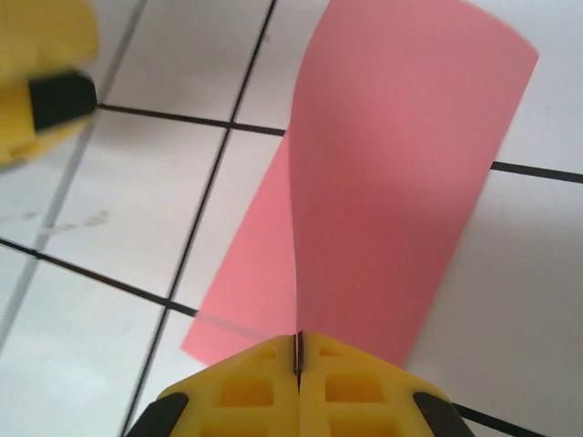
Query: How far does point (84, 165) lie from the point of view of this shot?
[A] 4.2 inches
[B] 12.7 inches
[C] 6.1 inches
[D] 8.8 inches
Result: D
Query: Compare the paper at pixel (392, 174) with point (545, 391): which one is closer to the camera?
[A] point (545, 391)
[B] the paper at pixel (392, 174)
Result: A
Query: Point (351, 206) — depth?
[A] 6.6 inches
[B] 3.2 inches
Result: A
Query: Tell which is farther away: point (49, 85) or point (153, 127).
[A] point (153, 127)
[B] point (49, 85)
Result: A
